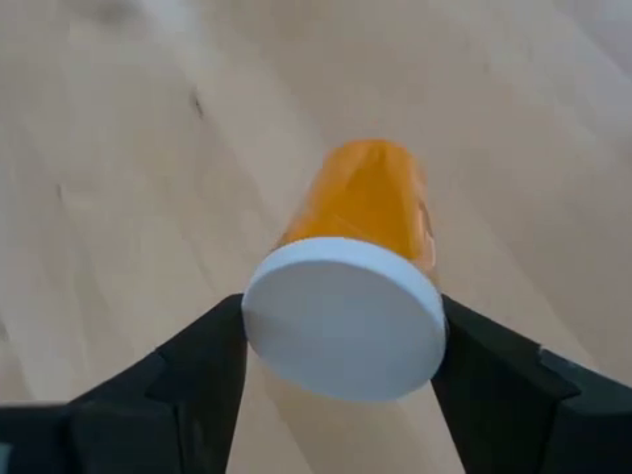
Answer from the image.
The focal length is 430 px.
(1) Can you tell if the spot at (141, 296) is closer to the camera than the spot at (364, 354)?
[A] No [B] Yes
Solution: A
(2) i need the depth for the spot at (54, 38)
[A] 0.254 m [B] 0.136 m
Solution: A
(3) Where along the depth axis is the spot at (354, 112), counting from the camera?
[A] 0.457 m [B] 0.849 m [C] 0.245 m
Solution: C
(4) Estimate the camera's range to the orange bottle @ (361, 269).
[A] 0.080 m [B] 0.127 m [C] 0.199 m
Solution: A
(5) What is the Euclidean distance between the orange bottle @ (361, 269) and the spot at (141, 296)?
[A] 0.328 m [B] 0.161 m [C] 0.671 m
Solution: B
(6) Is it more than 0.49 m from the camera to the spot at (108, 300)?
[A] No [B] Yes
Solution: A
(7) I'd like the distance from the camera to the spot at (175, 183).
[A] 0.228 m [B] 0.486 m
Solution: A
